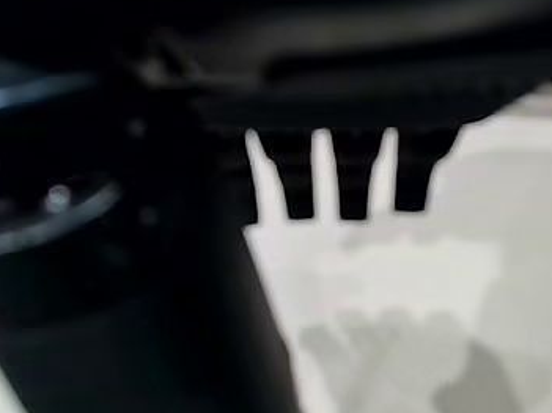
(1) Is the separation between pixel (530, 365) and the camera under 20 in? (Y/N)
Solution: Y
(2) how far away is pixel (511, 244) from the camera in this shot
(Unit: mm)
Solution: 270
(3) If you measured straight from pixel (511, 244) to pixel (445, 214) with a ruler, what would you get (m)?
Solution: 0.044
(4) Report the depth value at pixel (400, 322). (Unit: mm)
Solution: 278
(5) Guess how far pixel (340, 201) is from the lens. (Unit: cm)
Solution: 16.1
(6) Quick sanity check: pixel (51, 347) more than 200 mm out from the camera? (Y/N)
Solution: N
